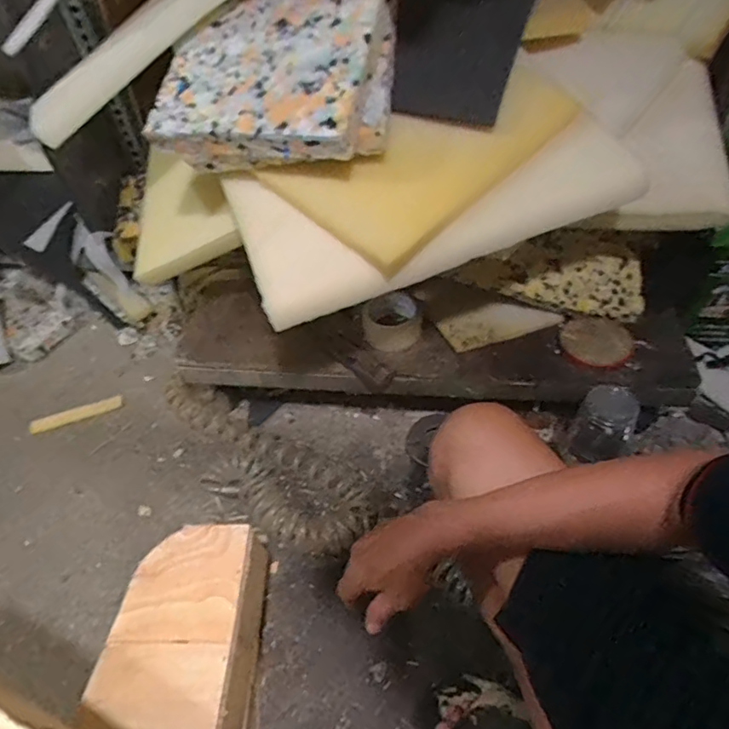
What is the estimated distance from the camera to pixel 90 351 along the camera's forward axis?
118.6cm

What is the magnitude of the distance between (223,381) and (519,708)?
621 millimetres

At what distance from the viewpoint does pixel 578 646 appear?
47.3 cm

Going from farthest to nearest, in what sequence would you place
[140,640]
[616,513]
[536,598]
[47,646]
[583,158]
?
1. [47,646]
2. [583,158]
3. [140,640]
4. [536,598]
5. [616,513]

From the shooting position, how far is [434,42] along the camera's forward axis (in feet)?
2.679

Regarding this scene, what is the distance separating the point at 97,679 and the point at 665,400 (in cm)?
81.3

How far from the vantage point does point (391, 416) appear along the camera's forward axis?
991 millimetres

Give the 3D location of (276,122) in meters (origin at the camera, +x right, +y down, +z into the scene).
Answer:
(-0.093, -0.257, 0.564)

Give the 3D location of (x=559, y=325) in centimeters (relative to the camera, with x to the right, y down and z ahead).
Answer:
(30.9, -6.1, 84.1)

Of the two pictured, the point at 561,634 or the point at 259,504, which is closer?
the point at 561,634

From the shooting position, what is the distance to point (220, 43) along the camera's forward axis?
618 millimetres

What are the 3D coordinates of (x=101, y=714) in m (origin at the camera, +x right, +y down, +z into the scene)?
(-0.260, 0.347, 0.527)

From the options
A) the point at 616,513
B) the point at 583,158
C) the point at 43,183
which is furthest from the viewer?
the point at 43,183

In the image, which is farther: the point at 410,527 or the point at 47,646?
the point at 47,646

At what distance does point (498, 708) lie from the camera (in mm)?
625

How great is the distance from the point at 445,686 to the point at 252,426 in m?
0.544

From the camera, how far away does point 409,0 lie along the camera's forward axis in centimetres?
82.4

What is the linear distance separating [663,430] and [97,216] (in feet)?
3.677

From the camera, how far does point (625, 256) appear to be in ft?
2.852

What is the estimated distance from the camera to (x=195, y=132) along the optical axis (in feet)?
1.917

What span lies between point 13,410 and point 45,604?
17.32 inches

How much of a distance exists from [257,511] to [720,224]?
0.803 metres

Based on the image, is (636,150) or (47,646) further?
(47,646)
